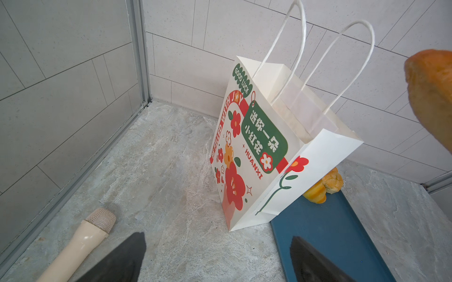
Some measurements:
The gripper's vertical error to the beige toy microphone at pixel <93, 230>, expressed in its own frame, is 16 cm down.
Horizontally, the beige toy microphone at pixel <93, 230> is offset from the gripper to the left.
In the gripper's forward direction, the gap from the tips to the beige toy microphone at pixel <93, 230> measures 13 cm.
